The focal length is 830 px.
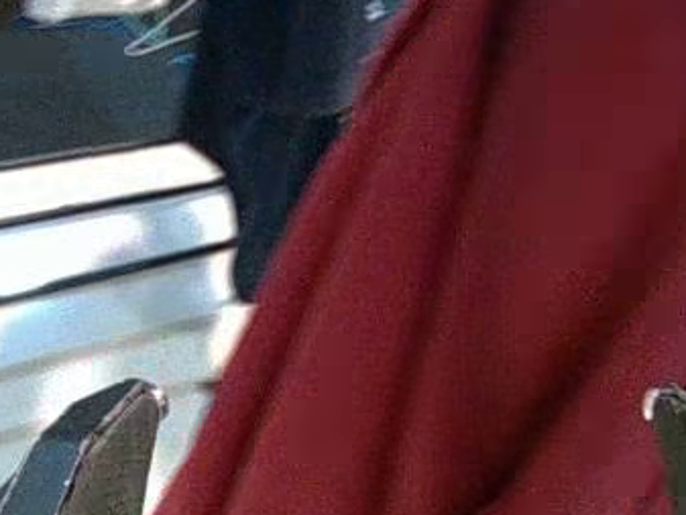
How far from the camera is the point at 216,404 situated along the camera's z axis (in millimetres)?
197

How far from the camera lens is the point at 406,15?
6.27 inches

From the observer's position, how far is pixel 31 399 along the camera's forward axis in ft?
3.153

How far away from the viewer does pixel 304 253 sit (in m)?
0.177

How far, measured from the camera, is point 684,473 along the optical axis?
98 mm
